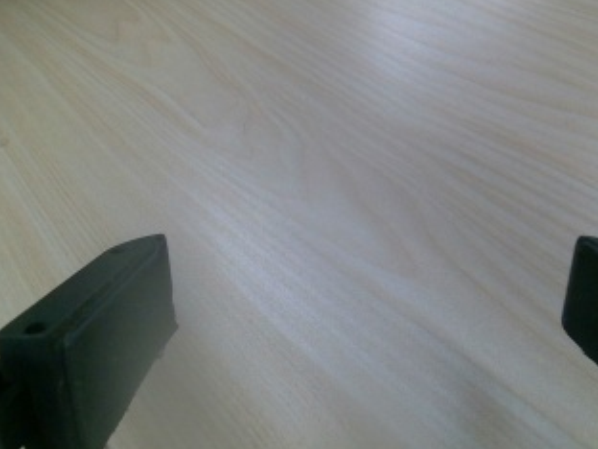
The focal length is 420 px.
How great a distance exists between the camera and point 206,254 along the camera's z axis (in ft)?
0.576

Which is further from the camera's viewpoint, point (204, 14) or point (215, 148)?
point (204, 14)

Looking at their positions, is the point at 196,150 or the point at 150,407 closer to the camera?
the point at 150,407

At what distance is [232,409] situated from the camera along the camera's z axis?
141mm

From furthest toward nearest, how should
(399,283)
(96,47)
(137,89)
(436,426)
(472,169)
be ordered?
1. (96,47)
2. (137,89)
3. (472,169)
4. (399,283)
5. (436,426)

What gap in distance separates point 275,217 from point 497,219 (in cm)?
9.3

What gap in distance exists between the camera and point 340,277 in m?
0.162

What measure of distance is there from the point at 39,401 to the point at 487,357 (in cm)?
12.8

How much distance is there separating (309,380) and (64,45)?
0.265m

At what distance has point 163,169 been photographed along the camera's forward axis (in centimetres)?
20.5

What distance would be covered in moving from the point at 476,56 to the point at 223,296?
0.183 metres

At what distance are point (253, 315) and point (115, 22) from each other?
23.6cm

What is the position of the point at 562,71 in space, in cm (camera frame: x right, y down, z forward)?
(13.8, -8.0, 20.6)

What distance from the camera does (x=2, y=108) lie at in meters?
0.248

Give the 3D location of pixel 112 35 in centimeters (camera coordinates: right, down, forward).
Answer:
(-12.0, -12.2, 27.6)

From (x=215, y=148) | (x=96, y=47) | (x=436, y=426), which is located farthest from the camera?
(x=96, y=47)

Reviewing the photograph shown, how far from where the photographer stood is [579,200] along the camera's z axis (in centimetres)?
16.5

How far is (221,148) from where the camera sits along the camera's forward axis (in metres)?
0.208

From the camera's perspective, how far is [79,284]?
0.074m

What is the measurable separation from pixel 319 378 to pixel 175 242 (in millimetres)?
84

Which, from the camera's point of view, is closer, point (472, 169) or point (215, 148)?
point (472, 169)

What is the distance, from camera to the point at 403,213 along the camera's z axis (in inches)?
6.83

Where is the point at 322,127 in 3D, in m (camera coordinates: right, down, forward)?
(0.012, -0.048, 0.206)
